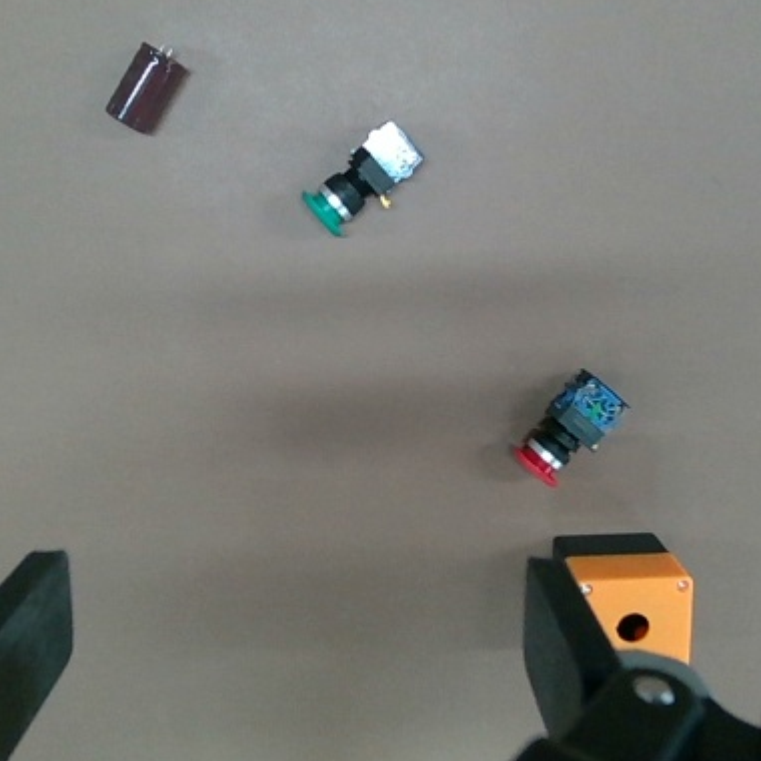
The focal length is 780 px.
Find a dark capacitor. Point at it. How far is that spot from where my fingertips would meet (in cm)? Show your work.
Where the fingertips would meet: at (304, 573), depth ≈ 16.4 cm
Dark capacitor: at (153, 79), depth ≈ 49.0 cm
Ahead = object depth - fingertip depth = 49.0 - 16.4 = 32.6 cm
Right of the fingertips ≈ -11.7 cm
Down from the fingertips ≈ -19.4 cm
Total distance = sqrt(ahead^2 + right^2 + down^2) = sqrt(32.6^2 + (-11.7)^2 + (-19.4)^2) = 39.7 cm
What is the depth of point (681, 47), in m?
0.51
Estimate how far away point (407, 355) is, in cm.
54.3
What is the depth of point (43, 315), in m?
0.54
